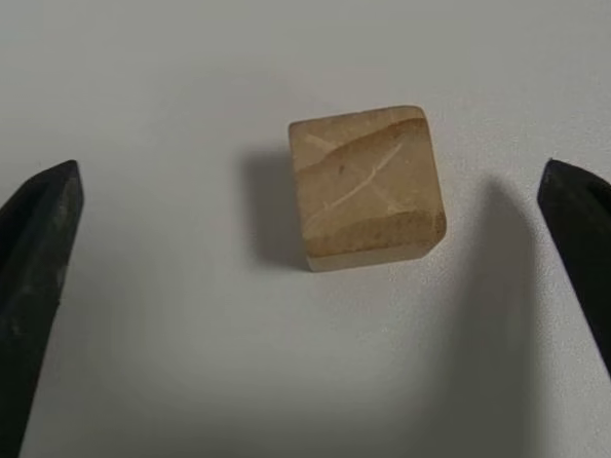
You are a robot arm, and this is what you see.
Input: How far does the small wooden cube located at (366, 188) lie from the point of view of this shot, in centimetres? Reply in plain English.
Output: The small wooden cube located at (366, 188) has a depth from the camera of 11.7 centimetres.
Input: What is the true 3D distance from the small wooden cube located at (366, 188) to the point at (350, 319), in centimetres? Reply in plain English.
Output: Going straight from the small wooden cube located at (366, 188) to the point at (350, 319) covers 3.4 centimetres.
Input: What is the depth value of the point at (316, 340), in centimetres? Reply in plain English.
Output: The camera sees the point at (316, 340) at a depth of 14.0 centimetres.
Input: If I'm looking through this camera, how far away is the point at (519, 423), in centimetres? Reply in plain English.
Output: The depth of the point at (519, 423) is 13.5 centimetres.
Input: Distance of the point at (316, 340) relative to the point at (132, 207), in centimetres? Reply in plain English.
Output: The distance separating the point at (132, 207) and the point at (316, 340) is roughly 5.0 centimetres.
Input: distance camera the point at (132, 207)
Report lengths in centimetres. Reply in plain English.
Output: From the viewpoint of this photo, the point at (132, 207) is 14.6 centimetres away.
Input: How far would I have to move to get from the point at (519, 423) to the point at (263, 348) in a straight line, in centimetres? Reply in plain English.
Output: The point at (519, 423) and the point at (263, 348) are 5.2 centimetres apart.
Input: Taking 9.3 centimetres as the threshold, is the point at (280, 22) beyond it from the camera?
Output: yes
